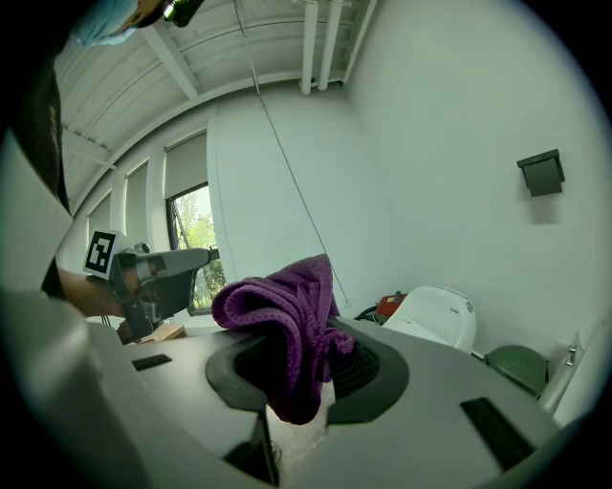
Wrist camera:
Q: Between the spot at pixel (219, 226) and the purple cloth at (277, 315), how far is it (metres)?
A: 1.258m
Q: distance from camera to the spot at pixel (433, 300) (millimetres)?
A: 549mm
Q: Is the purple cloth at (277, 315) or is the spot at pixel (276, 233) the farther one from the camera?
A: the spot at pixel (276, 233)
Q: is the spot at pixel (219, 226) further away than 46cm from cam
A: yep
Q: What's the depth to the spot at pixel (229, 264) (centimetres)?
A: 109.5cm
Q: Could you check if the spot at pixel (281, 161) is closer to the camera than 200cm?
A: yep
